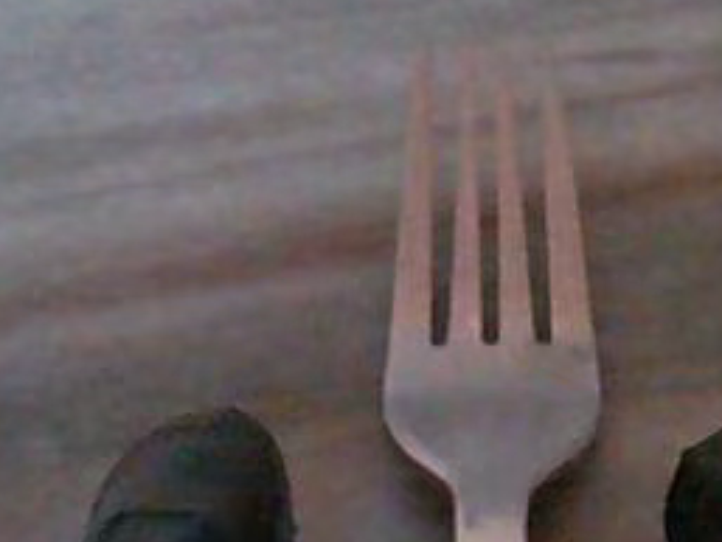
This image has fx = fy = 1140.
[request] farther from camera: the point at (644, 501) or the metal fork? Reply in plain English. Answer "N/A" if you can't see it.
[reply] It's the metal fork.
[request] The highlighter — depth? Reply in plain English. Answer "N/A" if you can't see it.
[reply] N/A
